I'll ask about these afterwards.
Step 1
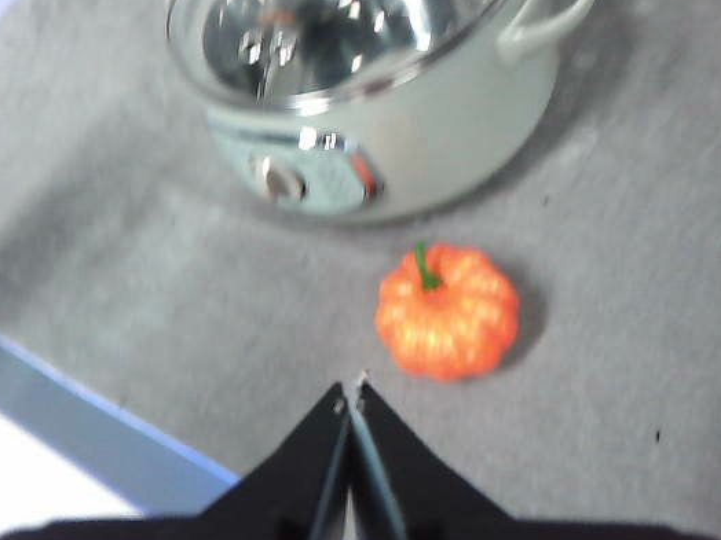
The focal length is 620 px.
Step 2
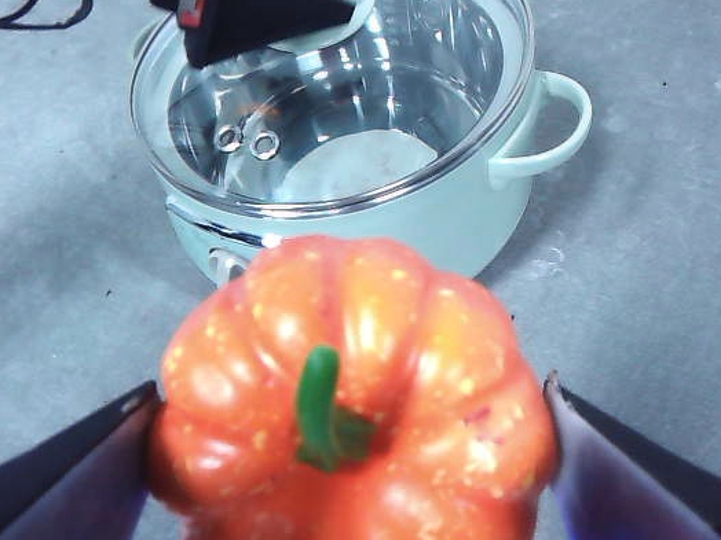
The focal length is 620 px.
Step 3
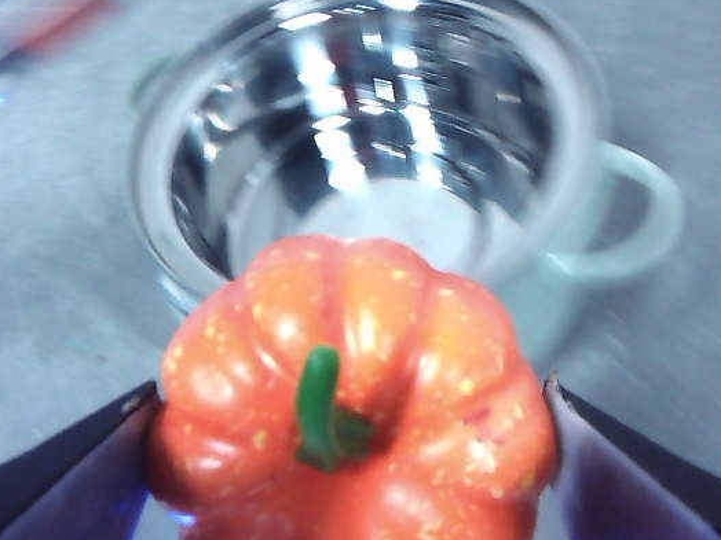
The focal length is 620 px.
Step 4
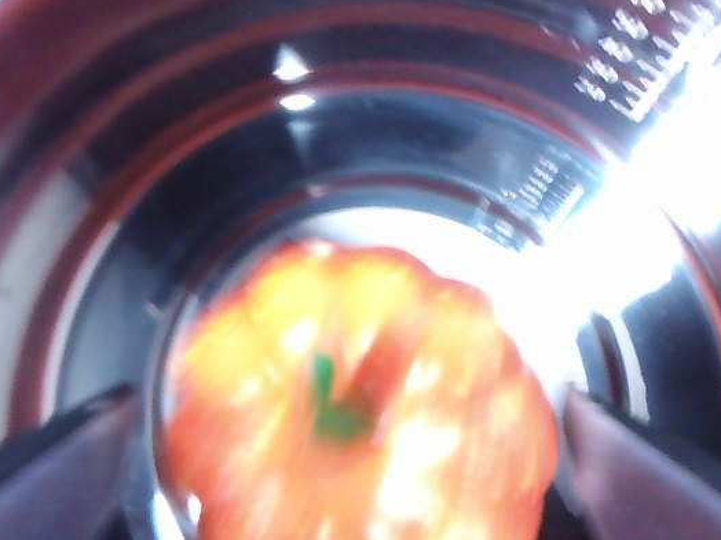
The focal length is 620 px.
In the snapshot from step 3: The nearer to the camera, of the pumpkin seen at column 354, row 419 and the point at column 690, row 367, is the pumpkin seen at column 354, row 419.
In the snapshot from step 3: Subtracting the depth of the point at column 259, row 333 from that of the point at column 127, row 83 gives 49 centimeters.
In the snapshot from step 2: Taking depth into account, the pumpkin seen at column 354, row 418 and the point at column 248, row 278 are 3 centimeters apart.
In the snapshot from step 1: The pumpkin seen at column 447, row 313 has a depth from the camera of 34 centimeters.
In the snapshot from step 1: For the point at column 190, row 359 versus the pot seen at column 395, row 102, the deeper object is the point at column 190, row 359.
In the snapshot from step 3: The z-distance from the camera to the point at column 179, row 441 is 10 centimeters.
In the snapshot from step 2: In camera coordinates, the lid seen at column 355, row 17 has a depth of 35 centimeters.
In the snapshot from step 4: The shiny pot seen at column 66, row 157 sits 17 centimeters from the camera.
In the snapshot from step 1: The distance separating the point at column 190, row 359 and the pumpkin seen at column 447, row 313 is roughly 20 centimeters.
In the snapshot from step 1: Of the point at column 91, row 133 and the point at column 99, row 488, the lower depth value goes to the point at column 99, row 488.
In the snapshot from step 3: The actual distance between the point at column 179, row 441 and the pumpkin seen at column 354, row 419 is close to 3 centimeters.
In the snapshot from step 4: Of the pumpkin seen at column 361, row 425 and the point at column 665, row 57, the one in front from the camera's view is the pumpkin seen at column 361, row 425.
